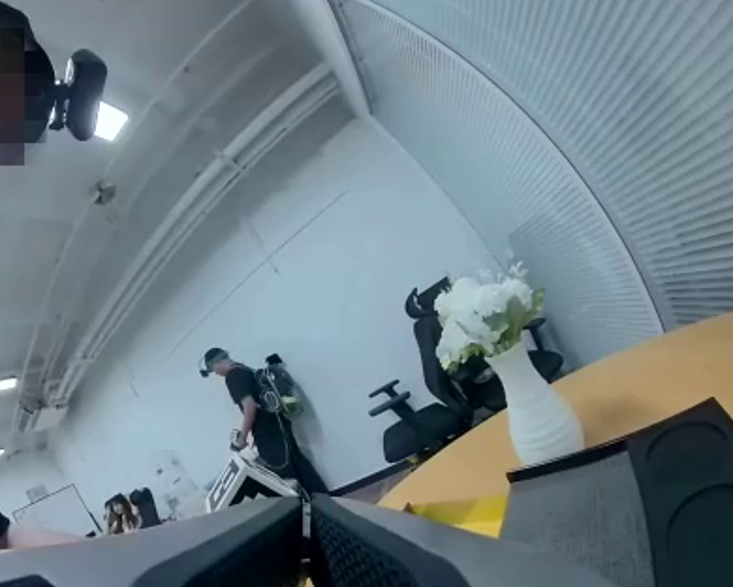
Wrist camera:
<question>Pixel column 79, row 433 and pixel column 356, row 149: which of them is farther from the lens?</question>
<answer>pixel column 79, row 433</answer>
<question>How far away from the viewer does pixel column 175, row 463 sit in meters?</question>
<answer>2.40</answer>
<question>Find the real distance, not the image one, between pixel column 376, row 301 and pixel column 79, row 433. Give it in meters.</question>
<answer>5.26</answer>
<question>Is pixel column 282, row 155 out past 1 m from the camera?</question>
<answer>yes</answer>
<question>From the camera, how far is pixel column 376, row 301 in meters?</question>
<answer>2.16</answer>
<question>What's the distance to pixel column 301, row 285 from the camera position in meters?</question>
<answer>2.28</answer>
